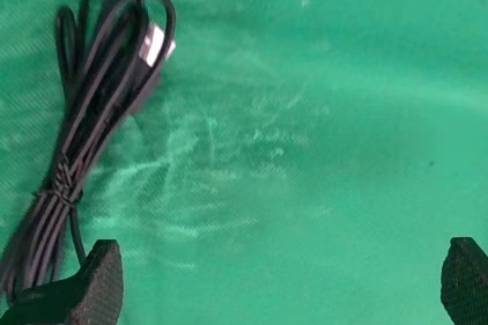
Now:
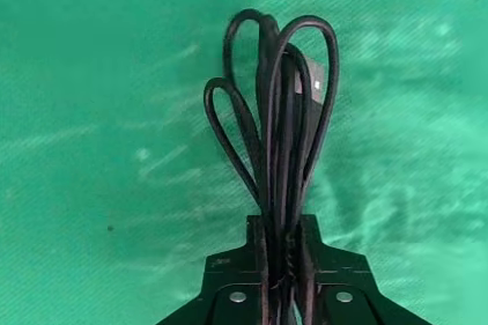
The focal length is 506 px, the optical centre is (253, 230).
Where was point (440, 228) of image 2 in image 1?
[242, 156]
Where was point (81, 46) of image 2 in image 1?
out of view
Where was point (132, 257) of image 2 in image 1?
out of view
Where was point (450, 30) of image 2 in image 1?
out of view
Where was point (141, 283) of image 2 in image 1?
out of view
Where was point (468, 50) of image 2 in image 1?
out of view
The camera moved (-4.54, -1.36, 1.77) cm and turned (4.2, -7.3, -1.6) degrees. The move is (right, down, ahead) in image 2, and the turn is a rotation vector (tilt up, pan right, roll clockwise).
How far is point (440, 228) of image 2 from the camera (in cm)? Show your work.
In image 1: (242, 156)
Lens distortion: small
Corrected for the turn = (242, 156) rotated by (-4.2, 7.3, 1.6) degrees = (308, 194)
Shift in x = 308 - 440 = -132 px
Pixels from centre = 308 - 253 = 55 px
Depth = (focal length * move right - pixels from centre * move ahead) / shift = (506 * (-4.54) - 55 * 1.77) / (-132) = (-2297.24 - 97.35) / (-132) = -2394.59 / (-132) = 18.1 cm
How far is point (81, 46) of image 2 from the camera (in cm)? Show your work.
In image 1: out of view, so can't triangulate
Depth: about 15.8 cm
